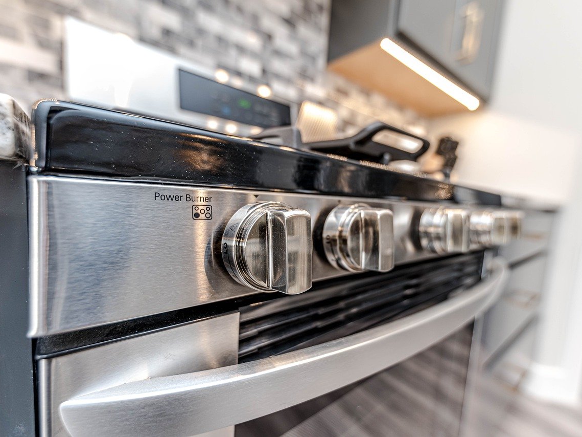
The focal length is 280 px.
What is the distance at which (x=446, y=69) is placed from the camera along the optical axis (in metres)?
1.04

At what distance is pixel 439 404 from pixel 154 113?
0.81 metres

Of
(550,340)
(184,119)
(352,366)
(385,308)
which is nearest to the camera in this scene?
(352,366)

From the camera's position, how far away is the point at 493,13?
3.93ft

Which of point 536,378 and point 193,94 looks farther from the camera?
point 536,378

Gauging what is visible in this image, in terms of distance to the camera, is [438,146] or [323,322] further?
[438,146]

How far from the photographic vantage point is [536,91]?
1195 mm

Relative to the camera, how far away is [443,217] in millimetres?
373

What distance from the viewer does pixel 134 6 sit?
63 centimetres

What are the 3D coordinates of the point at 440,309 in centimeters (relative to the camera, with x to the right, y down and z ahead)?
(20, 12, 37)

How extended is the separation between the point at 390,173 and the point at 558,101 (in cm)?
139

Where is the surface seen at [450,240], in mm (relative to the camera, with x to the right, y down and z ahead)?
(222, 30, 376)

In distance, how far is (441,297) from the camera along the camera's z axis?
447mm

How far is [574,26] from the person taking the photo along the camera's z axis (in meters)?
1.12

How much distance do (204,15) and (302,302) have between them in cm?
79

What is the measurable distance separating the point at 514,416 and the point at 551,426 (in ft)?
0.42

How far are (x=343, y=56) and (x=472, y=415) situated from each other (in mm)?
1101

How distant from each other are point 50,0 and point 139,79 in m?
0.18

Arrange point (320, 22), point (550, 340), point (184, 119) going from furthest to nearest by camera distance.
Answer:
point (550, 340) > point (320, 22) > point (184, 119)

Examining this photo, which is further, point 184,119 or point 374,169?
point 184,119

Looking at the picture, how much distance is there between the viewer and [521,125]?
1.24 meters

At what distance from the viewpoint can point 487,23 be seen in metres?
1.17

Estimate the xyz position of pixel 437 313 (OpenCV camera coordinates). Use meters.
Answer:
(0.19, 0.12, 0.35)
